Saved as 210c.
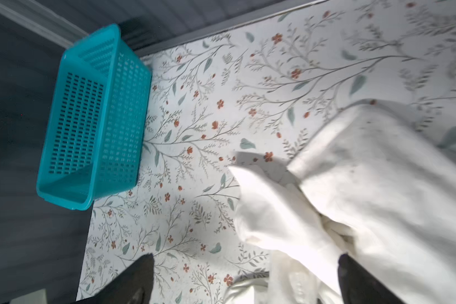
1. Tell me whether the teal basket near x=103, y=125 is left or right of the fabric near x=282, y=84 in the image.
Left
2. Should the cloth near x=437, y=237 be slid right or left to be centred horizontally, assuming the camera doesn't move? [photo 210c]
Left
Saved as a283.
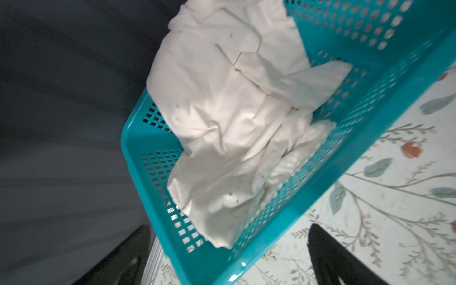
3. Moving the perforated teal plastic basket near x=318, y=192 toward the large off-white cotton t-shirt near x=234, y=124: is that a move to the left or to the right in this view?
Left
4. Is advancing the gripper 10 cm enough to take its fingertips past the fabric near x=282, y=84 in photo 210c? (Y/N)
N
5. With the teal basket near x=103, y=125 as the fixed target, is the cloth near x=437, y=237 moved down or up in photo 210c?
Up
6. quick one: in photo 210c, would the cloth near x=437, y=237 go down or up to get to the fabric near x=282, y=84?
Up
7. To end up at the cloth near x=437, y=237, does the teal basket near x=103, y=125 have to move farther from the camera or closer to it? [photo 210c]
Closer
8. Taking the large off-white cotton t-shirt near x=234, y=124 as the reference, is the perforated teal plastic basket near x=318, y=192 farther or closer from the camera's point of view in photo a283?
Closer
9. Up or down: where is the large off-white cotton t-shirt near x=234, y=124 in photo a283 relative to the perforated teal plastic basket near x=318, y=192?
Up
